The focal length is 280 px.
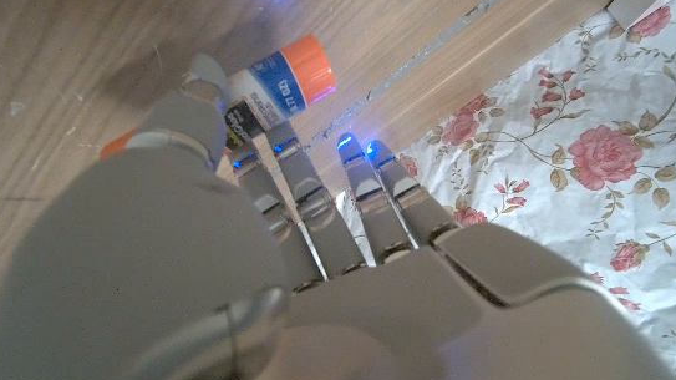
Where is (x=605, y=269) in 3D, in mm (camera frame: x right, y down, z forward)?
(373, 102, 376)

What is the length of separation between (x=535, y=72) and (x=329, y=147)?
0.375 metres

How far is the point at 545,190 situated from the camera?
1.358ft

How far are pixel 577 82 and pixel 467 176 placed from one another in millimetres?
202

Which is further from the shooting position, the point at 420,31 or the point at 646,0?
the point at 646,0

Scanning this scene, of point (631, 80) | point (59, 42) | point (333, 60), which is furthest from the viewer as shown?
point (631, 80)

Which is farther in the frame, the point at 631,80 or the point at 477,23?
the point at 631,80

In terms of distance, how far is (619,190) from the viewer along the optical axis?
373 mm

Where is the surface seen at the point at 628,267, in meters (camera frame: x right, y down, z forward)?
(0.394, 0.097, 0.366)

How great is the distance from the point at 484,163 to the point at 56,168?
500mm

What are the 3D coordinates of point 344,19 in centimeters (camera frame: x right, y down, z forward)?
(0.4, -10.1, 18.2)

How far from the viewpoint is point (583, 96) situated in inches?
16.33

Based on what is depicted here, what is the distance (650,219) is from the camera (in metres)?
0.358

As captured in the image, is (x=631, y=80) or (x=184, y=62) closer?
(x=184, y=62)

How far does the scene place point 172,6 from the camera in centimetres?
12.6

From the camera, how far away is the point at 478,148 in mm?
466

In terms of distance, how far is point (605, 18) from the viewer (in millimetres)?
424

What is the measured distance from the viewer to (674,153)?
35.2cm

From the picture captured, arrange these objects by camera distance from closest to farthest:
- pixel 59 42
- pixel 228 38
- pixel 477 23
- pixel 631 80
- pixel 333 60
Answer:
pixel 59 42
pixel 228 38
pixel 333 60
pixel 477 23
pixel 631 80

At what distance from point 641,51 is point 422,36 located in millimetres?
408

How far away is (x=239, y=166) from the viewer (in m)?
0.133

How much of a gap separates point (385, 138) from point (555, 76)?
0.952ft

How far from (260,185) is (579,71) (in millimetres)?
533
